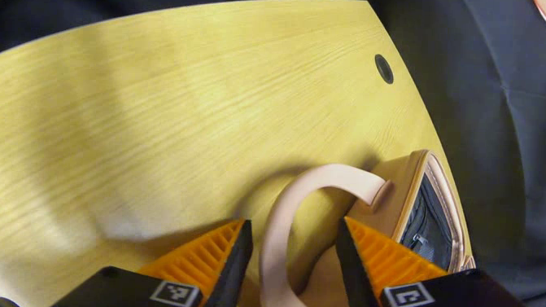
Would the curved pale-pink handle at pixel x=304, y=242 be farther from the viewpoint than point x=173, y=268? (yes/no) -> yes
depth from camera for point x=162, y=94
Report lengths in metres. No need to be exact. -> Relative to the camera, point x=162, y=94 sits at a depth of 0.13 m.
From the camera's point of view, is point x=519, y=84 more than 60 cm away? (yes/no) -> no
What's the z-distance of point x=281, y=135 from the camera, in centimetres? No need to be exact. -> The z-distance from the camera to point x=281, y=135 is 18 cm.
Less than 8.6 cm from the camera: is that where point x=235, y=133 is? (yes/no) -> no
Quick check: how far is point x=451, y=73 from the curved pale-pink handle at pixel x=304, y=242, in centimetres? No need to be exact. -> The direct distance between point x=451, y=73 and the curved pale-pink handle at pixel x=304, y=242 works out to 46 cm.
